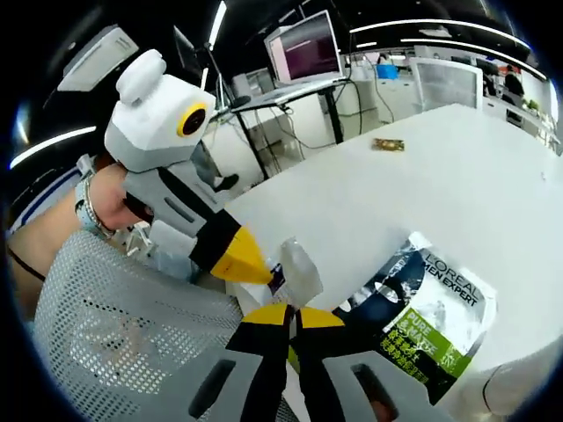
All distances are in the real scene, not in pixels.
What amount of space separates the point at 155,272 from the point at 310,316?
0.12m

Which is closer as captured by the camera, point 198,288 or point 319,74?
point 198,288

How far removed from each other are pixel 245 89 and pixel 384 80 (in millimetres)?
3282

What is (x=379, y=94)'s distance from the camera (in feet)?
6.69

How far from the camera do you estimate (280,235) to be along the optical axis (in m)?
0.21

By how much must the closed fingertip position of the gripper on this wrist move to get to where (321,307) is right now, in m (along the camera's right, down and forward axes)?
(0.011, 0.015, 0.010)

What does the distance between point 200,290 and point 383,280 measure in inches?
6.30

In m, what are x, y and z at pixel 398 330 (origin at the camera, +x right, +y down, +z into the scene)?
(0.074, 0.078, 0.100)

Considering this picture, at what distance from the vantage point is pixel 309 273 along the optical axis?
124 mm

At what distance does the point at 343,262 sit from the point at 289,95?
39.3 cm

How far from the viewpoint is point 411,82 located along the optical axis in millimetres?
1559

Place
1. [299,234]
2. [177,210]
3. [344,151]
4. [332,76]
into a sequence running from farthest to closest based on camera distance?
[332,76] > [344,151] > [299,234] > [177,210]

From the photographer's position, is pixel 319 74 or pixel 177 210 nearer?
pixel 177 210

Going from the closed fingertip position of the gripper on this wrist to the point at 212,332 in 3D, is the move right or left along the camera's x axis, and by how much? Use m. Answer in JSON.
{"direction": "left", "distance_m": 0.082}

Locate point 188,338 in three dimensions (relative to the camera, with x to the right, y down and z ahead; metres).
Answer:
(-0.084, 0.095, 0.109)

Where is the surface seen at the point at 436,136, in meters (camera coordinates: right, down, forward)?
(0.321, -0.187, 0.292)

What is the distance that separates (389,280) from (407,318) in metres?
0.04

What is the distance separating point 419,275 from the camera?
0.12 metres

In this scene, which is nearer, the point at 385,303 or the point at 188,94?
the point at 188,94

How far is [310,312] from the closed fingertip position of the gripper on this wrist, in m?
0.03

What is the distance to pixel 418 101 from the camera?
2.594 ft

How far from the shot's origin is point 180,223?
99 millimetres

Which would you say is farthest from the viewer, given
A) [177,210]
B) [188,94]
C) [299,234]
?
[299,234]

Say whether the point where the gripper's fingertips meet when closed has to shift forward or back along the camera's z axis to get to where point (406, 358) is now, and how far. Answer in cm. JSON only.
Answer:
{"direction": "back", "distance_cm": 4.6}

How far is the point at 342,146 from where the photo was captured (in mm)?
350

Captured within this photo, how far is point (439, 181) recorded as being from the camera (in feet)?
0.64

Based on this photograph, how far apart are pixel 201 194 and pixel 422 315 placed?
0.657 ft
